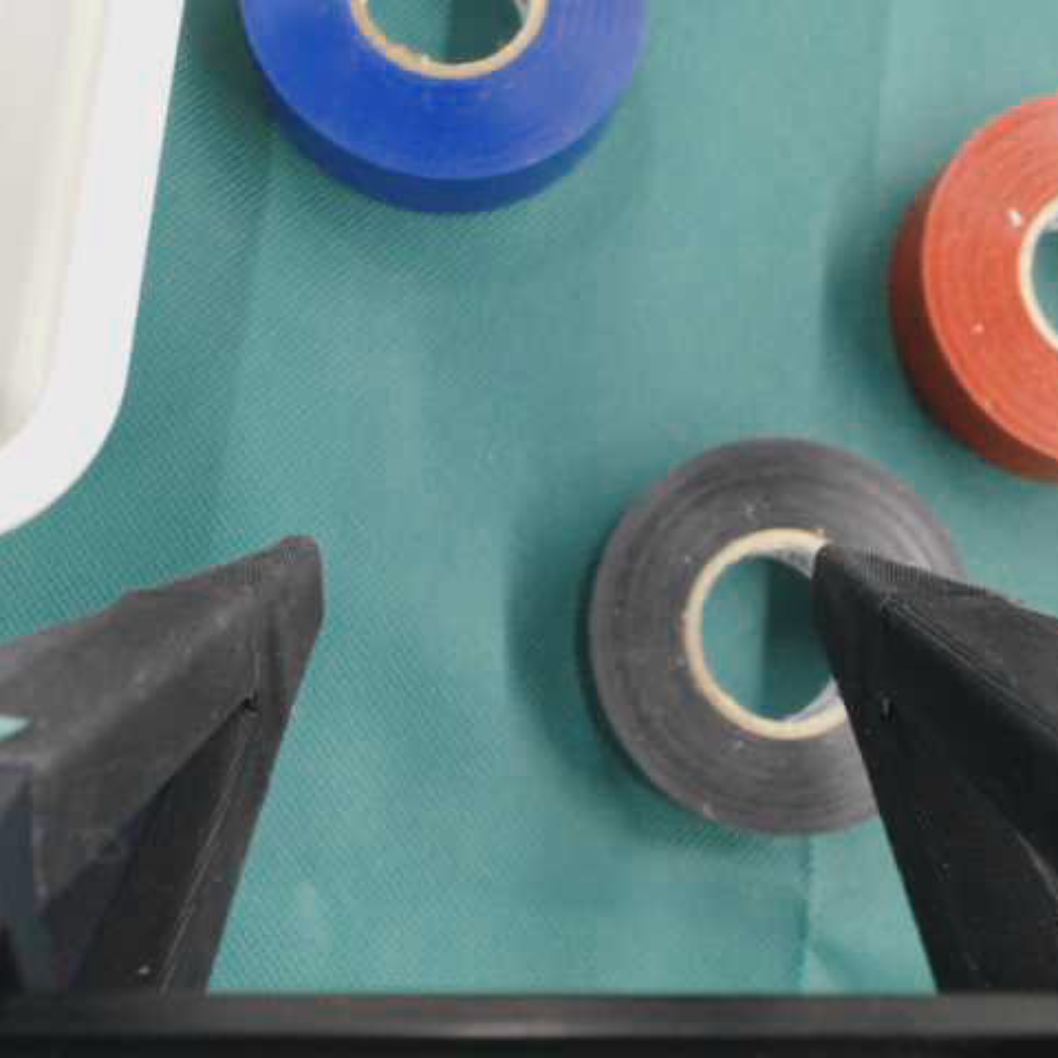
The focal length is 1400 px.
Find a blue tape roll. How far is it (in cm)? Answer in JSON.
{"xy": [441, 142], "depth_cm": 25.1}
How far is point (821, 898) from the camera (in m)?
0.257
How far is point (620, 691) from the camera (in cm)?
24.1
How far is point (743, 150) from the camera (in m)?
0.278
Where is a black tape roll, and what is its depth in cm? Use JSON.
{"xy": [774, 497], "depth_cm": 24.9}
